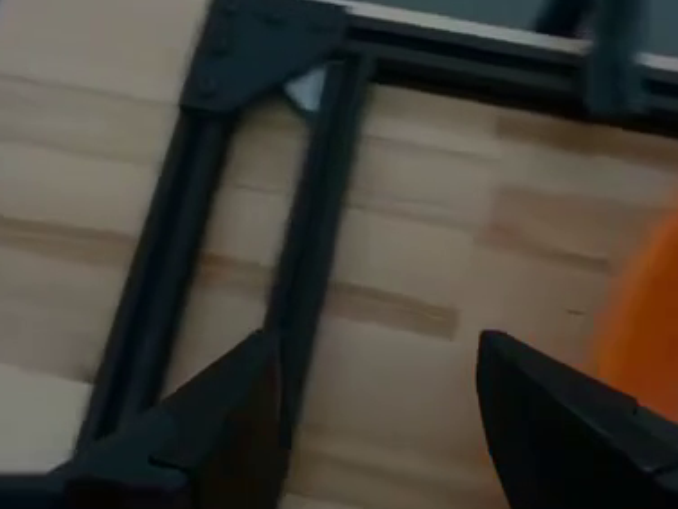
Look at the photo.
(1) Give me the depth of the point at x=62, y=126. (Unit: mm)
Solution: 260 mm
(2) What's farther from the viewpoint: the point at x=218, y=173 or the point at x=80, y=448?
Solution: the point at x=218, y=173
(3) Give the depth of the point at x=472, y=155 relative to the camera. (Unit: mm)
Solution: 256 mm
